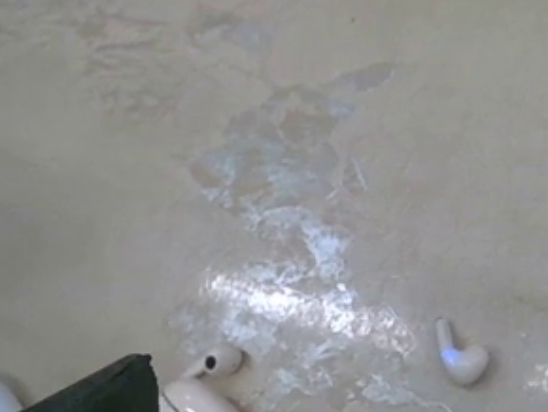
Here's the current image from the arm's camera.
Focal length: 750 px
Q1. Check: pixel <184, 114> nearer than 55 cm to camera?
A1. Yep

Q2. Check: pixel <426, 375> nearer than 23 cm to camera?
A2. Nope

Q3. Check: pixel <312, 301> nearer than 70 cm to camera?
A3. Yep

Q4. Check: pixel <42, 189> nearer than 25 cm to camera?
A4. Nope

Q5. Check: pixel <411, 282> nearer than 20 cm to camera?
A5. Nope

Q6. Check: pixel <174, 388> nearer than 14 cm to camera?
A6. Nope

